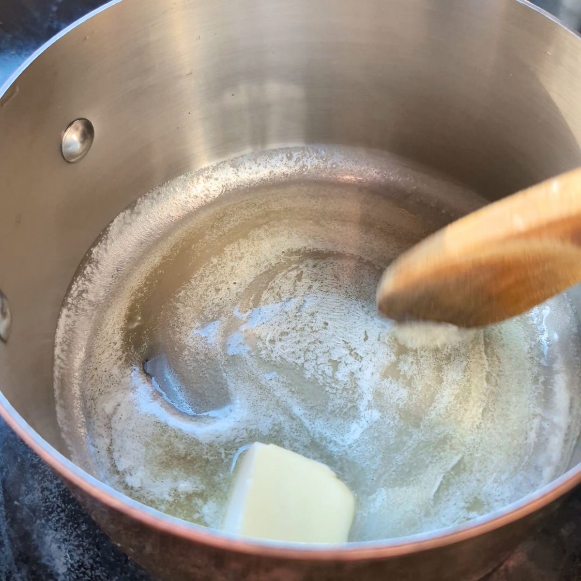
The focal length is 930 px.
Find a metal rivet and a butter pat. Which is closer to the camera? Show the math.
Metal rivet: at (77, 140), depth ~ 26.4 cm
Butter pat: at (287, 499), depth ~ 21.7 cm
Comparison: 21.7 < 26.4
Answer: butter pat
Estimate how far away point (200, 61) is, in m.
0.281
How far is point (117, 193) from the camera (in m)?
0.291
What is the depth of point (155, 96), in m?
0.281
